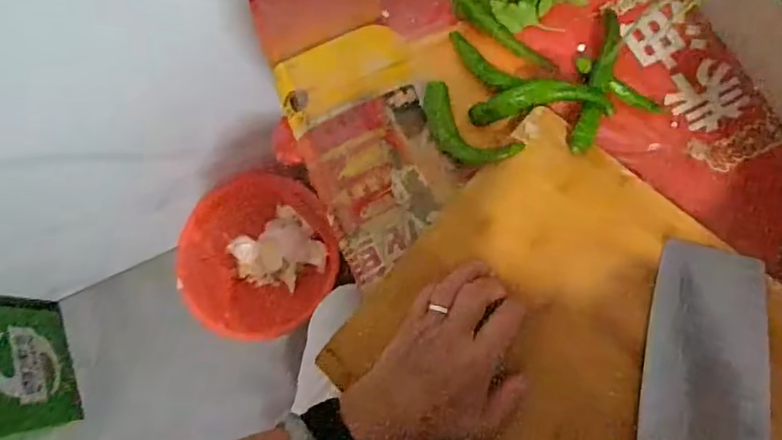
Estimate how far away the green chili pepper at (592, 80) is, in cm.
49.9
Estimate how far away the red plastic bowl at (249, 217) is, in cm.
94.6
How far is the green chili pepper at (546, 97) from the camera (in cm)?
49.1
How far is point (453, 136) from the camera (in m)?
0.494
